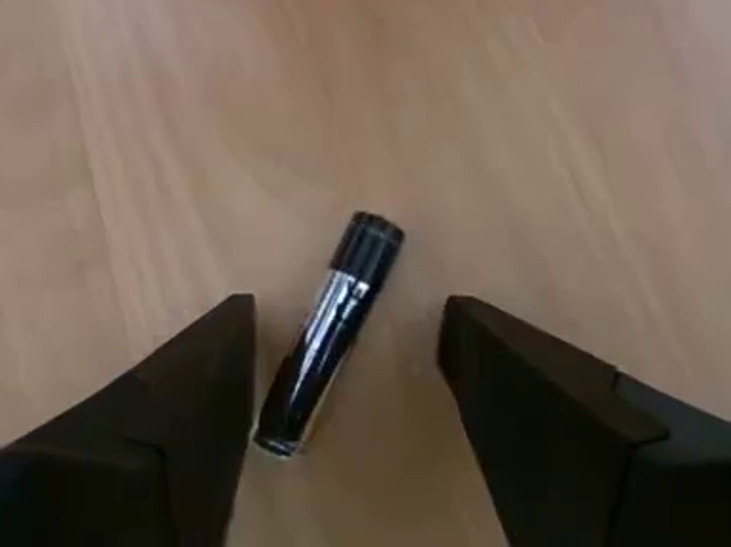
In camera coordinates, the black-and-silver battery near (324, 332) has a depth of 10 centimetres.
The length of the black-and-silver battery near (324, 332) is about 4 centimetres.
